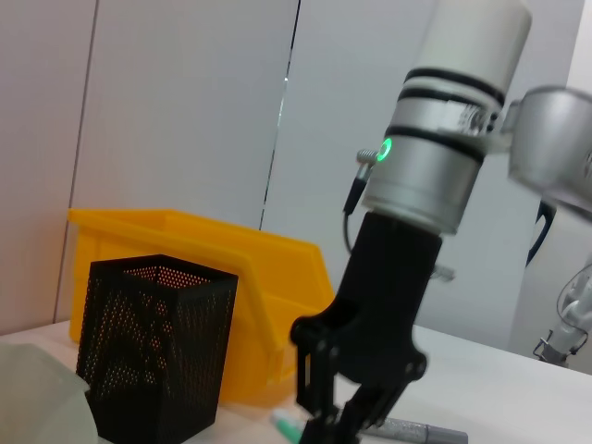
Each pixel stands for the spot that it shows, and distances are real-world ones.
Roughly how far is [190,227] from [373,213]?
0.33 meters

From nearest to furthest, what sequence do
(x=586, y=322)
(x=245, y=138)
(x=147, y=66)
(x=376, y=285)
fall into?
(x=376, y=285)
(x=147, y=66)
(x=245, y=138)
(x=586, y=322)

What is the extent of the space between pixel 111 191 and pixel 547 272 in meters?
2.20

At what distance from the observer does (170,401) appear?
13.99 inches

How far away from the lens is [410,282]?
0.29 m

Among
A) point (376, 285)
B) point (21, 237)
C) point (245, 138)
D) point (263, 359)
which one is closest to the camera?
point (376, 285)

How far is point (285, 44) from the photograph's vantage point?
0.87 meters

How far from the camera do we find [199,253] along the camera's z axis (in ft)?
1.43

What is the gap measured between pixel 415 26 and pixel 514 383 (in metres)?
0.51

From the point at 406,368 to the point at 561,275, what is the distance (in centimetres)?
232.3

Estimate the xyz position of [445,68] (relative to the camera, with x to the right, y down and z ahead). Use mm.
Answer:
(78, -79, 285)

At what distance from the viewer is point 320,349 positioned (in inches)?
11.22

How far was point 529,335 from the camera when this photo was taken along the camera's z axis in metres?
2.40

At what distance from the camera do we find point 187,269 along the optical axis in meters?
0.42

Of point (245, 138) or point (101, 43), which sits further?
point (245, 138)

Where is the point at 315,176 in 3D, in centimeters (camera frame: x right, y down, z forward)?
(4.1, -7.7, 88.4)

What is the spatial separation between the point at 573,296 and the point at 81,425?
186.0cm

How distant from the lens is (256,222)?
2.977 feet

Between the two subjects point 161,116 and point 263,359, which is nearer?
point 263,359

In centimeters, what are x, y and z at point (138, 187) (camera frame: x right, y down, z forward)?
(-16.9, -4.2, 63.0)

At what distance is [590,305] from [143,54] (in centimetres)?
164.1

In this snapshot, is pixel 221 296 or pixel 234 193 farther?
pixel 234 193

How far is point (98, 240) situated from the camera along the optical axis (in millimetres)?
486
